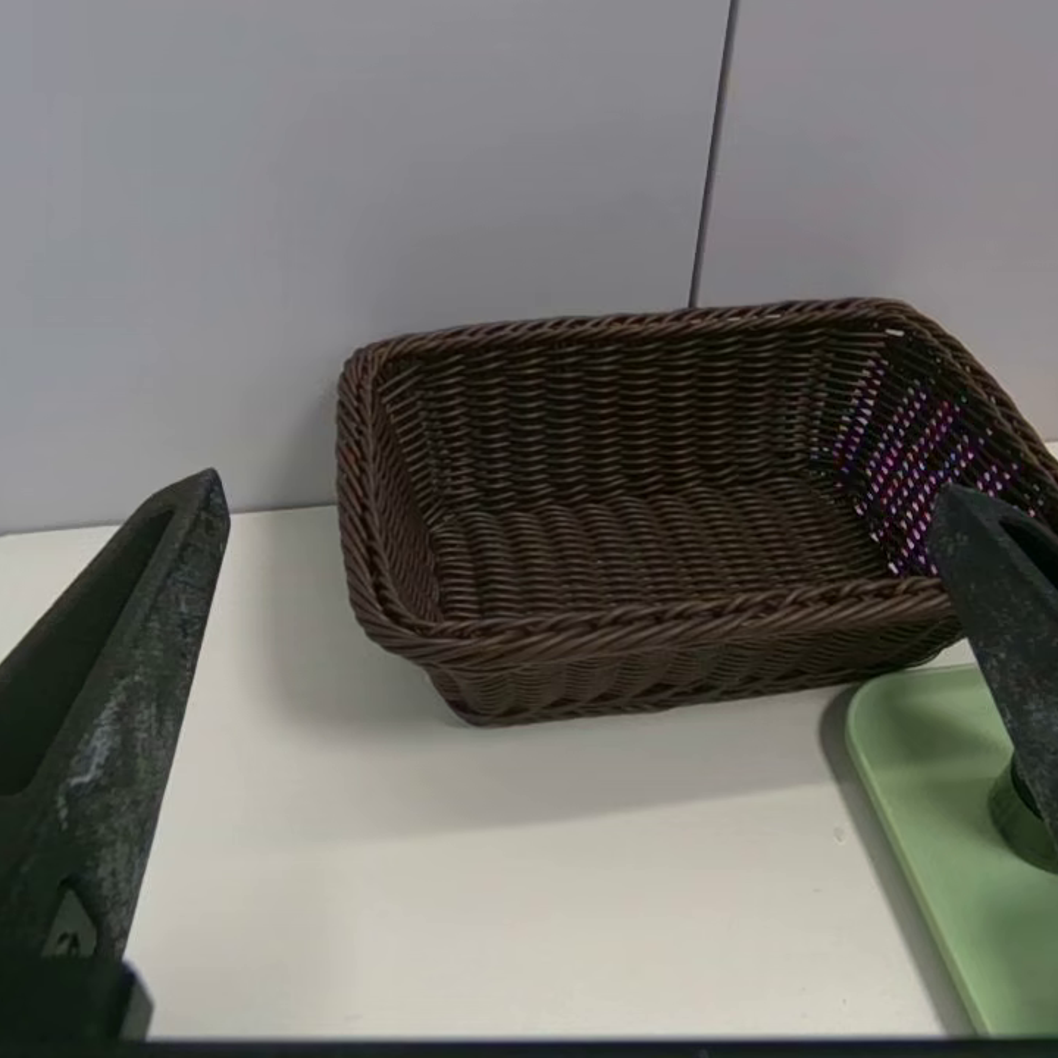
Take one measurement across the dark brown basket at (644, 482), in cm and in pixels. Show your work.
Real size ≈ 18.9 cm
Opposite edges: (700, 310), (737, 695)
Apparent size = sqrt((737 - 700)^2 + (695 - 310)^2) = 387 px
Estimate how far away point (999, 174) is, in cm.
44.5
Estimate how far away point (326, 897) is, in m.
0.367
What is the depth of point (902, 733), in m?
0.413
